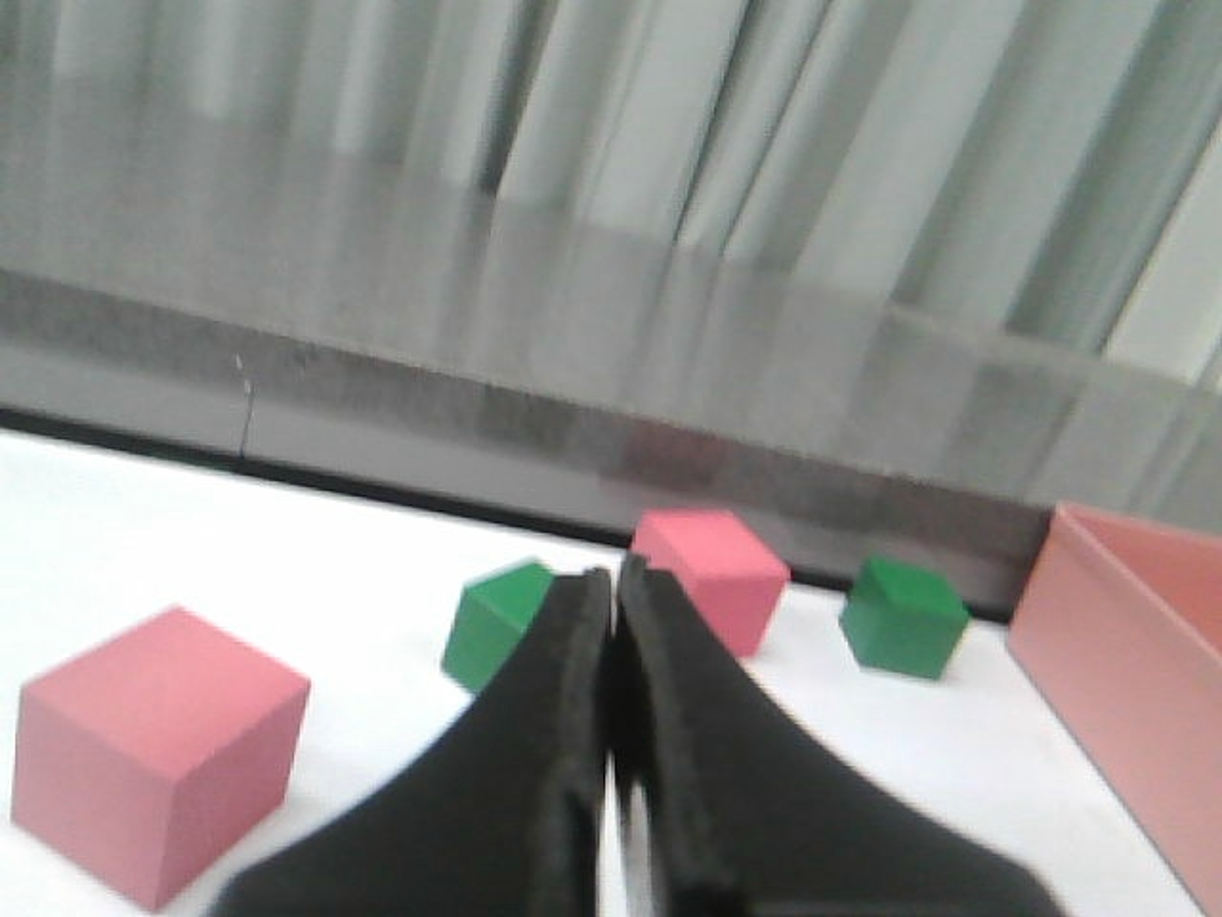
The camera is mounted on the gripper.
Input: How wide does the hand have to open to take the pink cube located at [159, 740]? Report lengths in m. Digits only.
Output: 0.084
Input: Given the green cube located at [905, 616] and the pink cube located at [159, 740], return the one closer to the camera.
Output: pink cube
